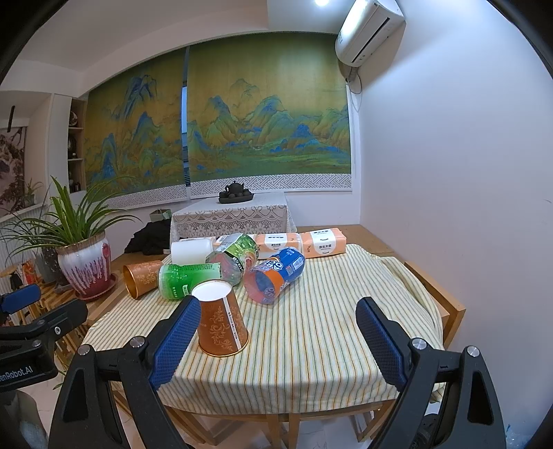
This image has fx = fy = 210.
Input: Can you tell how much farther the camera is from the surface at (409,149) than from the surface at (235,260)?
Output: 606 mm
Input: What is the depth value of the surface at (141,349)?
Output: 61 mm
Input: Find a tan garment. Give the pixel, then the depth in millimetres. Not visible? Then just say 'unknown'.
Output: unknown
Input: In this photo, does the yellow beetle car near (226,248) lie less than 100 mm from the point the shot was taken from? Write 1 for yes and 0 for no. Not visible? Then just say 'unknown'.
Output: unknown
